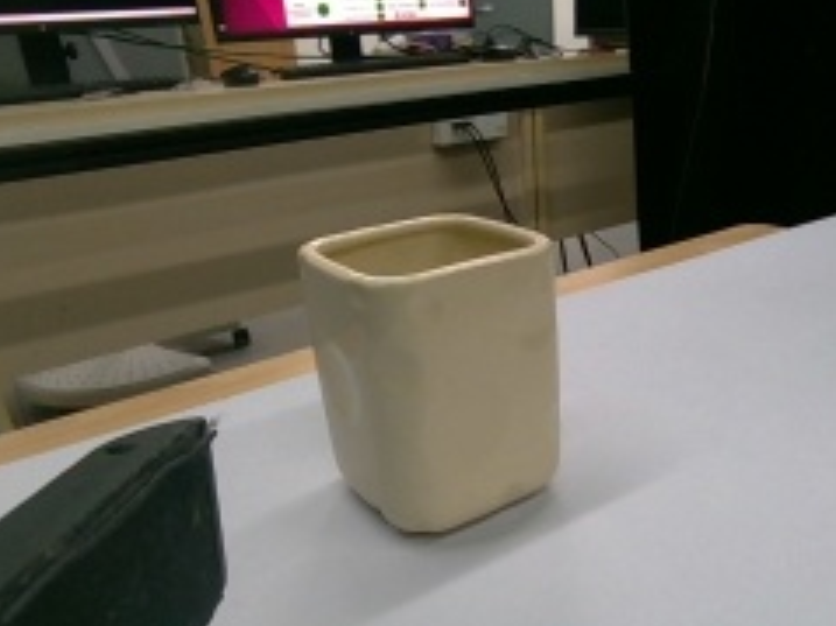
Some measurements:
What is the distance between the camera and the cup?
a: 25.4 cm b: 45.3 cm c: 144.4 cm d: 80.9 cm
a: 25.4 cm

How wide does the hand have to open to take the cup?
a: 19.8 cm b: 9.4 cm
b: 9.4 cm

